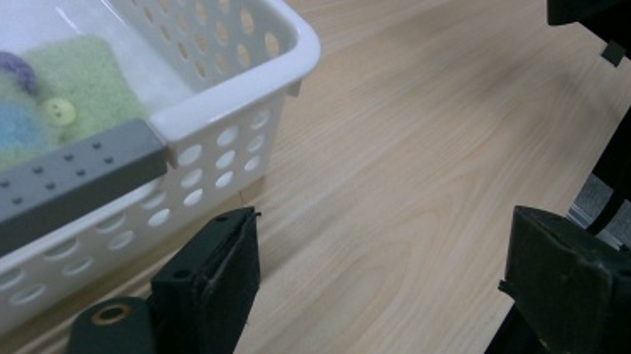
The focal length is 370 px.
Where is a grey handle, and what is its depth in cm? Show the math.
Position in the image: (73, 172)
Opposite edges: (56, 152), (87, 213)
Apparent size = √((87 - 56)² + (213 - 152)²) = 68 px
True size ≈ 1.5 cm
Depth = focal length · true size / apparent size = 370 · 1.5 / 68 = 8.2 cm
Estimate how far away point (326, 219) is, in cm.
18.6
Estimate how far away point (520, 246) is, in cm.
9.1
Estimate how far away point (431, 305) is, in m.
0.178
